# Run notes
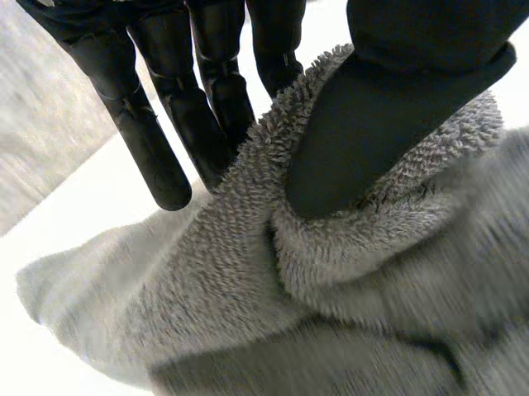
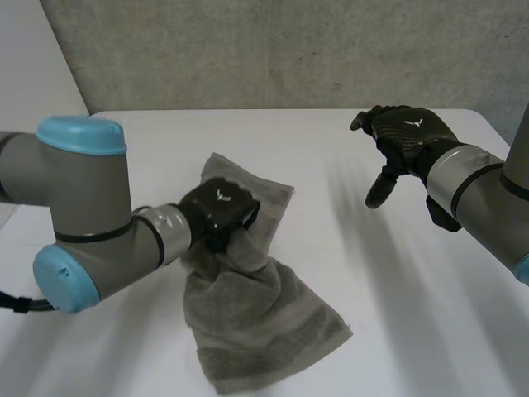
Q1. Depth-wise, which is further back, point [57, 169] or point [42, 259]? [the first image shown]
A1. point [57, 169]

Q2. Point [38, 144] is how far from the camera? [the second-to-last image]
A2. Depth: 56 cm.

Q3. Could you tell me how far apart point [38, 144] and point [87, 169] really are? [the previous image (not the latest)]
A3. They're about 9 cm apart.

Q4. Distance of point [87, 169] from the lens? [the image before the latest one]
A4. It's 59 cm away.

